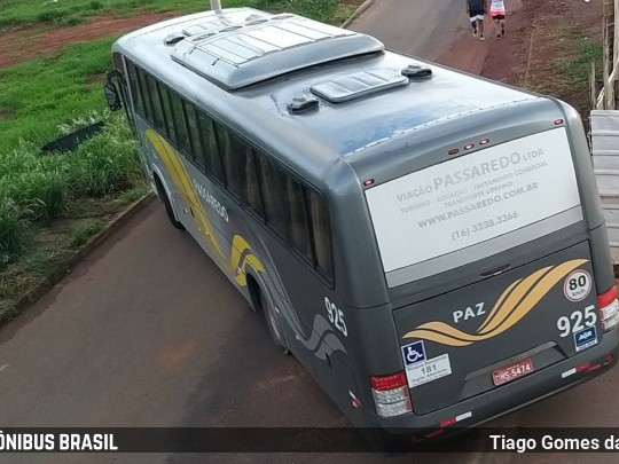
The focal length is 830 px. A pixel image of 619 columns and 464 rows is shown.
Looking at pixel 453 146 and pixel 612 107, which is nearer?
pixel 453 146

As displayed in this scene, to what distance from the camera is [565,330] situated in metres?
6.51

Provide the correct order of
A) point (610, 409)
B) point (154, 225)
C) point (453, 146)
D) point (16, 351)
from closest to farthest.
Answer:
point (453, 146), point (610, 409), point (16, 351), point (154, 225)

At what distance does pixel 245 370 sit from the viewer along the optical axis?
902 cm

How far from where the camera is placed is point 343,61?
28.4 feet

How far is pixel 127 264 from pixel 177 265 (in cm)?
89

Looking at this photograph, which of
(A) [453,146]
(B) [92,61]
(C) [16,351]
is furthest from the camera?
(B) [92,61]

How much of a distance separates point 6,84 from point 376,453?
21378mm

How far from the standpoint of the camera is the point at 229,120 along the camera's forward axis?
8173 mm

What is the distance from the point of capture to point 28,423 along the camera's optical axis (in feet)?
29.1

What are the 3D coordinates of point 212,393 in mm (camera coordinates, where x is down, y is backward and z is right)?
(1698, -8720, -1018)

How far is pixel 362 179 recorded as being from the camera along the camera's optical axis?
230 inches

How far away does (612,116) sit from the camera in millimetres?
9222

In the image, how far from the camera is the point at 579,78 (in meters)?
15.3

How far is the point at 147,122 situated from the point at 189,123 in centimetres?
271

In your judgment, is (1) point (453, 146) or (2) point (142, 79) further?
(2) point (142, 79)

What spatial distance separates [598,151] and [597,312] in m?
3.17

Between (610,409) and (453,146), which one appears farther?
(610,409)

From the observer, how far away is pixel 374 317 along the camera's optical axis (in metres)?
5.94

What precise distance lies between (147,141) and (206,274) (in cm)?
258

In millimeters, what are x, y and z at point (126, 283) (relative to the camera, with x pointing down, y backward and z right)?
(731, -11769, -2592)

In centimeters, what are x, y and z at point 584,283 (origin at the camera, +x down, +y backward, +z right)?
(40, -646, 214)

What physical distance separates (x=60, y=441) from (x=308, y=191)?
4087 mm
